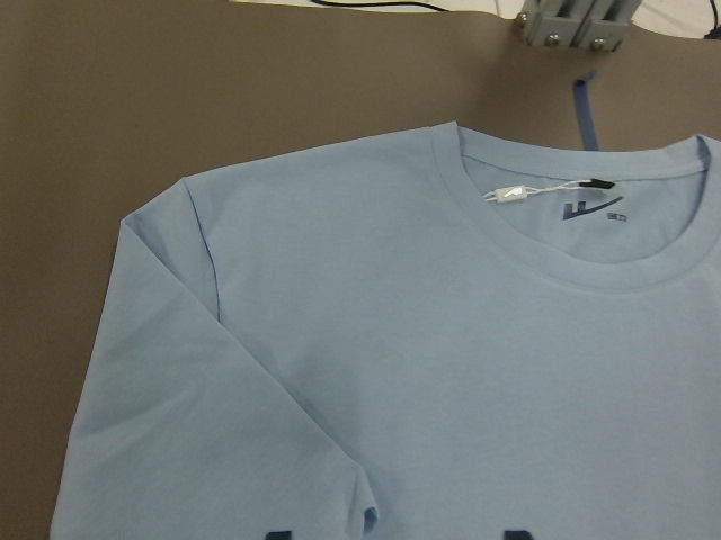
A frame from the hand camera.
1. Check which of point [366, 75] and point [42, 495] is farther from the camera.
point [366, 75]
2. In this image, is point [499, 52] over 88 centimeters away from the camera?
no
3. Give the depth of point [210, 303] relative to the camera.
approx. 26.0 centimeters
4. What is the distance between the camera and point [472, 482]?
approx. 23.3 centimeters
